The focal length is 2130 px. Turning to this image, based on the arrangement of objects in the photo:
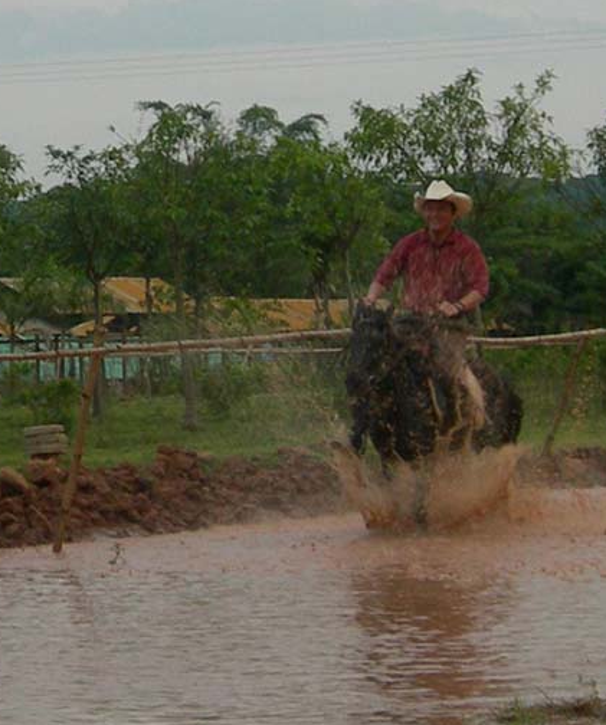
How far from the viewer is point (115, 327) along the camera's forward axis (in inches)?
1639

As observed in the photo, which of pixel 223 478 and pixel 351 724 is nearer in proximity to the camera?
pixel 351 724

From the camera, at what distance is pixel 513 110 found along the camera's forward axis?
2882cm

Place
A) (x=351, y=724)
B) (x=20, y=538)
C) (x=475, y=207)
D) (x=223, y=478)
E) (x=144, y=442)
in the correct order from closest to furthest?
(x=351, y=724) → (x=20, y=538) → (x=223, y=478) → (x=144, y=442) → (x=475, y=207)

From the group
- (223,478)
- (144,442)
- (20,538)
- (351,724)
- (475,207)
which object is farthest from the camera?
(475,207)

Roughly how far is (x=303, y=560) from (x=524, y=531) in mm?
1913

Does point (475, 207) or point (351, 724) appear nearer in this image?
point (351, 724)

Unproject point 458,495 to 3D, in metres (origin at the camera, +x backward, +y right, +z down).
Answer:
(-13.03, 0.95, 0.81)

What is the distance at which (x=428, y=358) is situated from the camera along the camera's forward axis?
1255 centimetres

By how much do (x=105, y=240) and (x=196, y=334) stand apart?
4196mm

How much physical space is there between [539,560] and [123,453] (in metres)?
6.39

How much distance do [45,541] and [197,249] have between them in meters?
11.6

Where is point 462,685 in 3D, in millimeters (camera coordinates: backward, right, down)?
(-7894, 593, 1199)

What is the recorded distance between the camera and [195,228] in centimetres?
2364

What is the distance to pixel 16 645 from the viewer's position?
910 cm

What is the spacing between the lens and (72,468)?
12.4 m

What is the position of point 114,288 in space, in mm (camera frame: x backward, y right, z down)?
(-43587, -3855, -1515)

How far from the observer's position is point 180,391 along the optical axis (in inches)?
925

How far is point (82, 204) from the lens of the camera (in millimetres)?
24273

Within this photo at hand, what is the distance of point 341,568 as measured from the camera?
11.8 meters

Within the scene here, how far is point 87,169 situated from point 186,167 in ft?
4.19

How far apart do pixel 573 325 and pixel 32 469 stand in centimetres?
2769

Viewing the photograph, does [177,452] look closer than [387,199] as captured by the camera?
Yes
